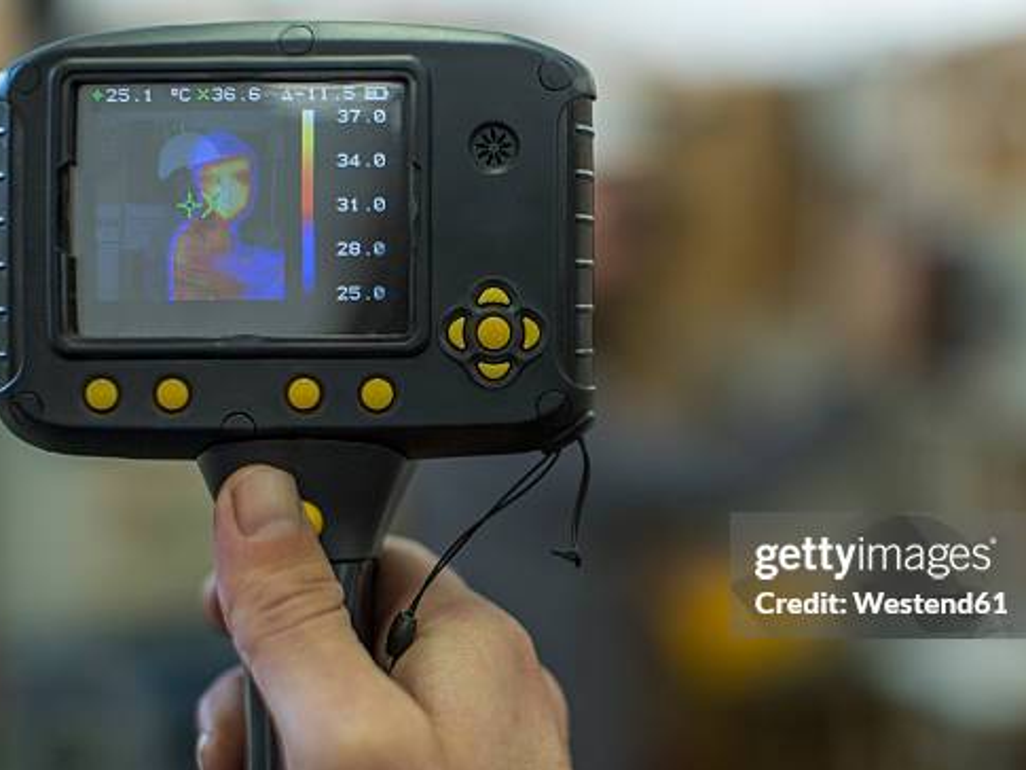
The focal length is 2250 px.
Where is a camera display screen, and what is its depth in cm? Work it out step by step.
Location: (242, 208)
Edges: (68, 212), (407, 208)
Size in pixels = √((407 − 68)² + (212 − 208)²) = 339 px
Real size ≈ 8.1 cm
Depth = focal length × real size / size in pixels = 2250 × 8.1 / 339 = 53.8 cm
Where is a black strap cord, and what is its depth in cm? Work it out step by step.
Location: (460, 542)
Edges: (386, 637), (589, 455)
Size in pixels = √((589 − 386)² + (637 − 455)²) = 273 px
Real size ≈ 6.6 cm
Depth = focal length × real size / size in pixels = 2250 × 6.6 / 273 = 54.4 cm
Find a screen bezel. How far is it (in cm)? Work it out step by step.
Location: (218, 77)
Edges: (49, 199), (426, 195)
Size in pixels = √((426 − 49)² + (199 − 195)²) = 377 px
Real size ≈ 9.0 cm
Depth = focal length × real size / size in pixels = 2250 × 9.0 / 377 = 53.7 cm
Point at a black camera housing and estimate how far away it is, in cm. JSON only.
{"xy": [447, 273], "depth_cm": 53.7}
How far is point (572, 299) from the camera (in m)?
0.54
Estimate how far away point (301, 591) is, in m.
0.52
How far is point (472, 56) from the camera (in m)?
0.54
